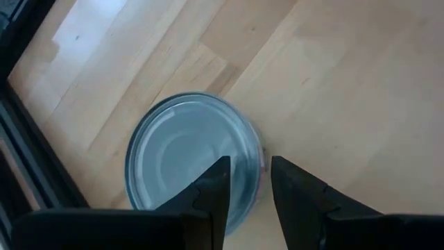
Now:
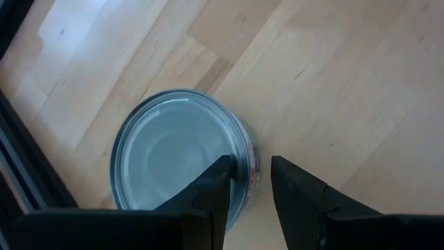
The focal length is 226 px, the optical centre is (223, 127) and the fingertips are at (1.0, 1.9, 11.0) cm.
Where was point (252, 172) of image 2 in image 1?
[261, 173]
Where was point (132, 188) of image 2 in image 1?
[147, 185]
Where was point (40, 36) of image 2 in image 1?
[56, 41]
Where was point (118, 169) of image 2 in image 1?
[133, 168]
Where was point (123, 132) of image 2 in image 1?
[138, 133]
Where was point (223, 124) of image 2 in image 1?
[235, 125]
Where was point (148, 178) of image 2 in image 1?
[161, 176]
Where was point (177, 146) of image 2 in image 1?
[192, 145]
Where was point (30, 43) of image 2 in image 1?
[46, 47]
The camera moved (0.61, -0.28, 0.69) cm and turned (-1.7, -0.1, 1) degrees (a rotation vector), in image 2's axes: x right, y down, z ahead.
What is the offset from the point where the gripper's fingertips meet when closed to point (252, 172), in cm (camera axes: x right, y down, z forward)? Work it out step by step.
Match in image 1: (261, 173)
Lens distortion: small
With the camera's turn undone = (261, 173) rotated by (1.7, 0.1, -1) degrees = (262, 165)
Shift in x = 262 - 252 = 10 px
Pixels from centre = 262 - 223 = 39 px
Depth = (focal length · move right - pixels from centre · move ahead) / shift = (226 · 0.61 - 39 · 0.69) / 10 = (137.86 - 26.91) / 10 = 110.95 / 10 = 11.1 cm
Right of the camera = (x - centre x) · depth / focal length = (252 - 223) · 11.1 / 226 = 1.4 cm
Down from the camera = (y - centre y) · depth / focal length = (172 - 127) · 11.1 / 226 = 2.2 cm
Offset = (right, down, depth) - fingertips = (1.4, 2.2, 11.1) - (1.0, 1.9, 11.0) = (0.4, 0.3, 0.1) cm
Between the fingers? yes
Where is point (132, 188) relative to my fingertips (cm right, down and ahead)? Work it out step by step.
Match in image 1: (147, 185)
Lens distortion: small
With the camera's turn undone = (147, 185) rotated by (1.7, 0.1, -1) degrees = (149, 179)
Shift in x = 149 - 132 = 17 px
Pixels from centre = 149 - 223 = -74 px
Depth = (focal length · move right - pixels from centre · move ahead) / shift = (226 · 0.61 - (-74) · 0.69) / 17 = (137.86 - (-51.06)) / 17 = 188.92 / 17 = 11.1 cm
Right of the camera = (x - centre x) · depth / focal length = (132 - 223) · 11.1 / 226 = -4.5 cm
Down from the camera = (y - centre y) · depth / focal length = (188 - 127) · 11.1 / 226 = 3.0 cm
Offset = (right, down, depth) - fingertips = (-4.5, 3.0, 11.1) - (1.0, 1.9, 11.0) = (-5.5, 1.1, 0.1) cm
Between the fingers? no
